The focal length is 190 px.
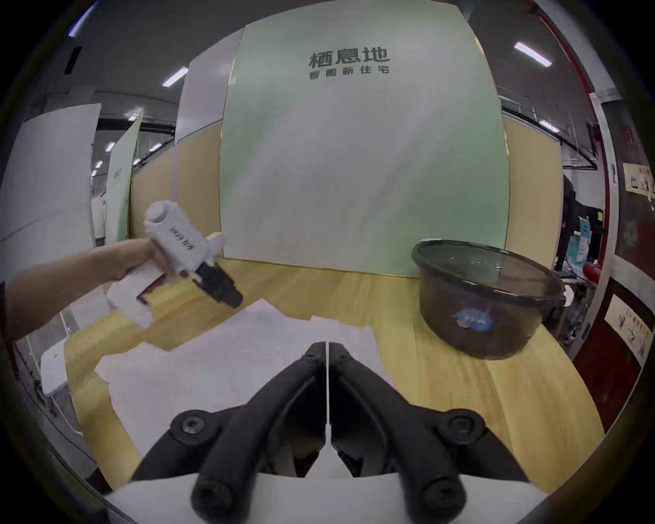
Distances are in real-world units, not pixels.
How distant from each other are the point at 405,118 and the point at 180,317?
860 mm

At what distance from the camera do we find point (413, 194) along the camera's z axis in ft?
1.780

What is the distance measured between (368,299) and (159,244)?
0.468 metres

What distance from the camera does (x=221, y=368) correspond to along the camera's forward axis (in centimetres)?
24.5

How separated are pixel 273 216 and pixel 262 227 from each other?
2.60 inches

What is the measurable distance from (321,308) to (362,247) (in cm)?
27.9

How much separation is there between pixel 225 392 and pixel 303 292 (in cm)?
34.5

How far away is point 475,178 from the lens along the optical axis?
0.463 meters

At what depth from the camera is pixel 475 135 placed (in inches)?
16.45

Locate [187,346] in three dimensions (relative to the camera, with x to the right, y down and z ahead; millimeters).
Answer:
(-261, 157, 279)

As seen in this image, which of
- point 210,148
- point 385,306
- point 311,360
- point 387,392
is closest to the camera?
point 387,392

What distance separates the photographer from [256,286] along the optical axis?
0.560 m

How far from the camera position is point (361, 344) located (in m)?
0.318

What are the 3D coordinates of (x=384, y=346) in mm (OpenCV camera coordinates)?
(104, 152, 321)

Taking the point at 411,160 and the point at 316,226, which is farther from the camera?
the point at 316,226

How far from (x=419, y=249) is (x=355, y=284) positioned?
0.231 metres

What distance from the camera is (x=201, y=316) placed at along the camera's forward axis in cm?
38.9

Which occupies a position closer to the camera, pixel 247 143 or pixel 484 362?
pixel 484 362

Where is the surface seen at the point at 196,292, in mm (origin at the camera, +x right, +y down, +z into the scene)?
(-400, 91, 502)

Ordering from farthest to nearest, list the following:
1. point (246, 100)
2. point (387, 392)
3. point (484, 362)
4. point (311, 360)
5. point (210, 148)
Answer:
point (210, 148) > point (246, 100) > point (484, 362) > point (311, 360) > point (387, 392)

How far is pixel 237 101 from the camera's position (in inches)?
23.54

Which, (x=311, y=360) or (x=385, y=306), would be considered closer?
(x=311, y=360)

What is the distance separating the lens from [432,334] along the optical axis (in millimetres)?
341
